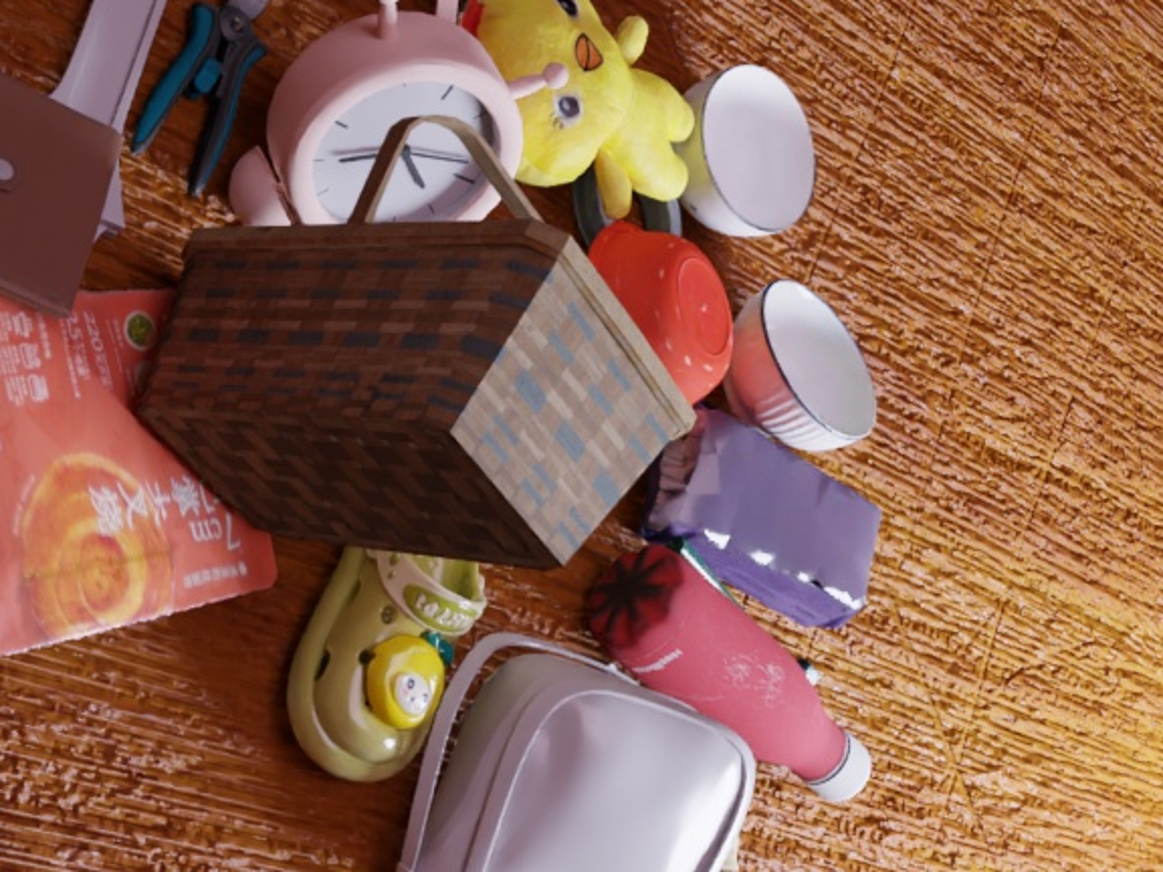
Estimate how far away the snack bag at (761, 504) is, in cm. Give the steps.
Edges: (659, 459), (869, 584)
Actual size across the line of sight ≈ 15.9 cm
Size in pixels = √((869 - 659)² + (584 - 459)²) = 244 px
Focal length ≈ 1850 px
Depth = focal length × actual size / size in pixels = 1850 × 15.9 / 244 = 120.6 cm
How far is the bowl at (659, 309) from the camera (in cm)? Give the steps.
Edges: (610, 222), (720, 383)
Actual size across the line of sight ≈ 11.8 cm
Size in pixels = √((720 - 610)² + (383 - 222)²) = 195 px
Depth = focal length × actual size / size in pixels = 1850 × 11.8 / 195 = 111.9 cm
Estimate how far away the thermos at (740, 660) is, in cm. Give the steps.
Edges: (606, 567), (851, 798)
Actual size across the line of sight ≈ 21.1 cm
Size in pixels = √((851 - 606)² + (798 - 567)²) = 337 px
Depth = focal length × actual size / size in pixels = 1850 × 21.1 / 337 = 115.8 cm
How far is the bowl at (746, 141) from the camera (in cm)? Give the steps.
Edges: (745, 64), (745, 238)
Actual size across the line of sight ≈ 11.6 cm
Size in pixels = 238 - 64 = 174 px
Depth = focal length × actual size / size in pixels = 1850 × 11.6 / 174 = 123.3 cm
